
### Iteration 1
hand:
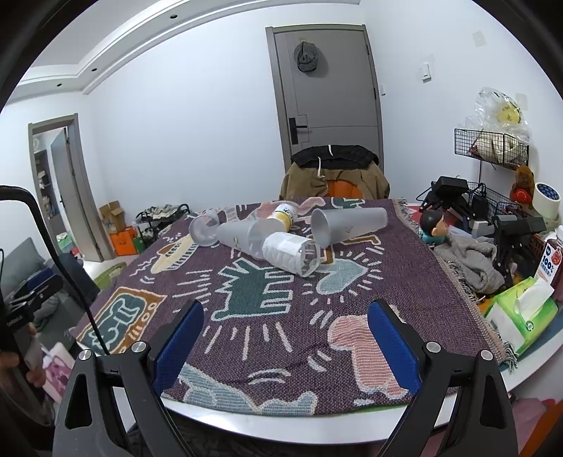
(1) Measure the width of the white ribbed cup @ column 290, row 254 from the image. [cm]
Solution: 6.9 cm, roughly.

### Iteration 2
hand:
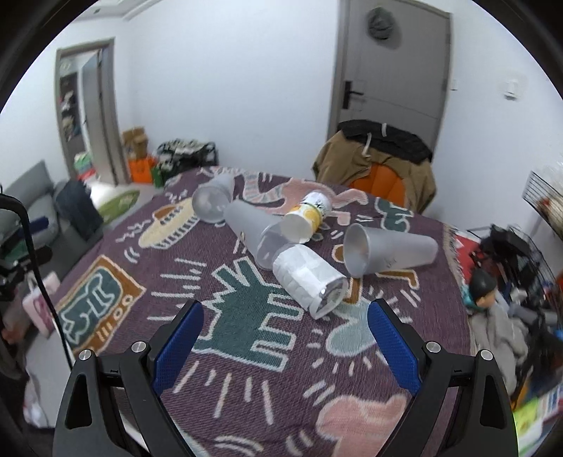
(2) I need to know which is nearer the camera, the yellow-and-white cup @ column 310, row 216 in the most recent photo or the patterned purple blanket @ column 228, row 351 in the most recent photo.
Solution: Should be the patterned purple blanket.
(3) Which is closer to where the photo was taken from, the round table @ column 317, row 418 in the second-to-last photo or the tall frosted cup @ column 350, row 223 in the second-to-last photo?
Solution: Going with the round table.
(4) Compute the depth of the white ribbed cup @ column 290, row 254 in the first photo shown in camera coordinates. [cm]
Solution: About 37.2 cm.
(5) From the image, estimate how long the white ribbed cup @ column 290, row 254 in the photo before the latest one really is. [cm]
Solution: around 11.3 cm
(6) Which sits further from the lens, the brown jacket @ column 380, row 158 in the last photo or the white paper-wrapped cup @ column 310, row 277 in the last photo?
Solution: The brown jacket.
